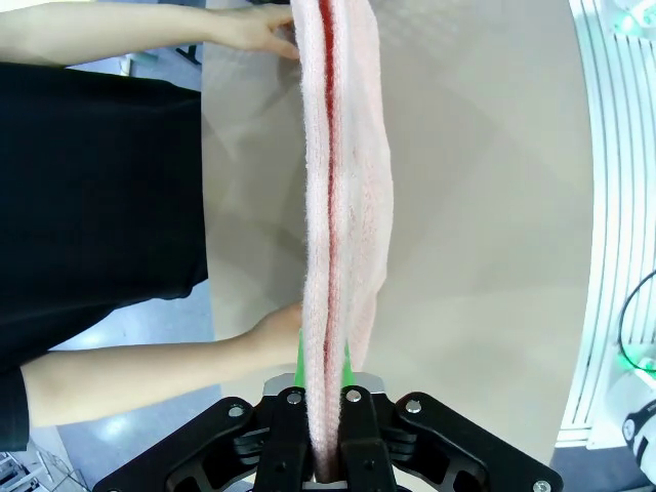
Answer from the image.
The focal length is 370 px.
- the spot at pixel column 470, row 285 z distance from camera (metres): 0.489
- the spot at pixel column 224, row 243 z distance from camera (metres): 0.596
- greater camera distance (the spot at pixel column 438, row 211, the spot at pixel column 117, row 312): spot at pixel column 117, row 312
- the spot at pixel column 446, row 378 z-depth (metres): 0.517
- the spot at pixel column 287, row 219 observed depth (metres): 0.557
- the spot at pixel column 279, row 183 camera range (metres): 0.552
